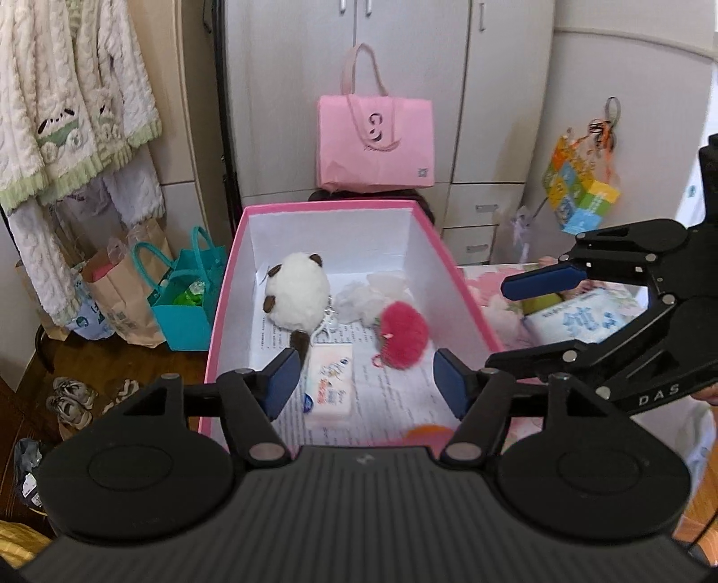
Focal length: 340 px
The fluffy red pompom near (402, 334) sits 31.8 centimeters from the camera.
Of the surface at (488, 423) and the larger tissue pack near (579, 321), the one sitting further away is the larger tissue pack near (579, 321).
The surface at (202, 378) and the pink box near (453, 269) differ in depth, and the closer of them is the pink box near (453, 269).
When the surface at (177, 240) and the surface at (527, 84) are compared by distance to the camera, the closer is the surface at (527, 84).
Looking at the surface at (187, 256) and the pink bag near (377, 144), what sits nearer the lens is the pink bag near (377, 144).
Relative to the camera, the surface at (347, 368) sits at a depth of 30.2 centimeters.
Relative to the camera, the surface at (236, 341) sits at a depth of 27.3 centimeters.
